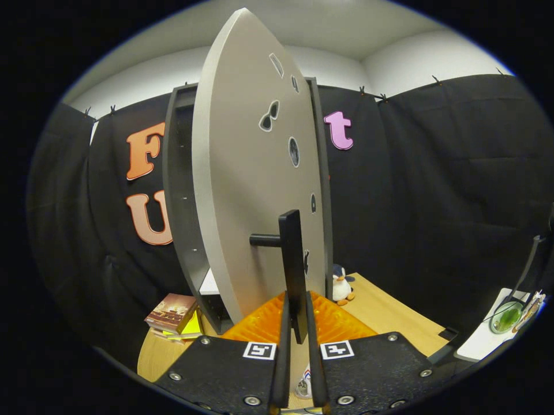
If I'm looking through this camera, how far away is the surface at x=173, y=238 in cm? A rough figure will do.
40 cm
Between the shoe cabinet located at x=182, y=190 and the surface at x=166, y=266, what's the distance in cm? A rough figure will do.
63 cm
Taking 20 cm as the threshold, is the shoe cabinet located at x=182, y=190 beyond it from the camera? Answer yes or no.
yes
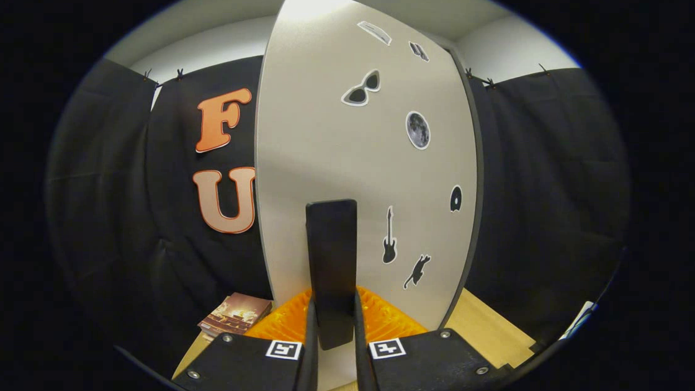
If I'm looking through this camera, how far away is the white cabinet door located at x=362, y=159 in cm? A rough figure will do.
15 cm
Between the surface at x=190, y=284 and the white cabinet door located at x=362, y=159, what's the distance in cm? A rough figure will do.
93 cm
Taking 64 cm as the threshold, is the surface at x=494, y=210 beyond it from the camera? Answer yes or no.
yes
